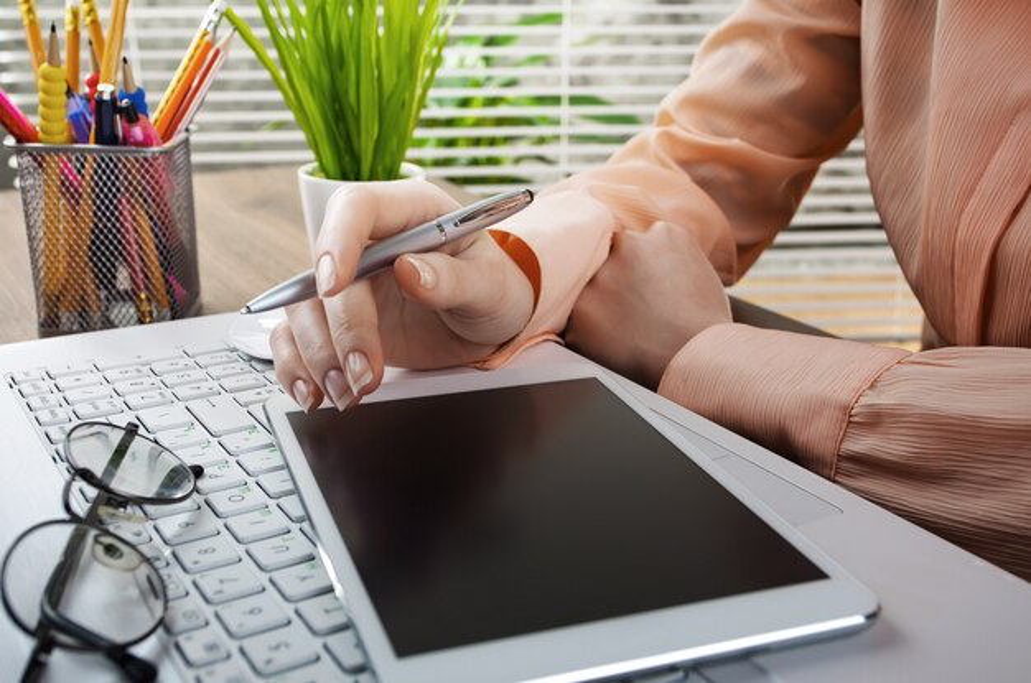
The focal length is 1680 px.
If I'm looking through this camera, how far away is the point at (909, 481)? Report lengths in metres.
Answer: 0.726
Give an estimate of the distance between the sleeve cuff at (778, 387) and the white ceramic pot at (326, 190). Report lengths in metres.
Answer: 0.295
Estimate the camera's range to the yellow pencil at (50, 173). Report lengths in metres.
Answer: 0.855
Less than 1 meter from the camera: is that where the eyeglasses lens at (129, 463) is?
Answer: yes
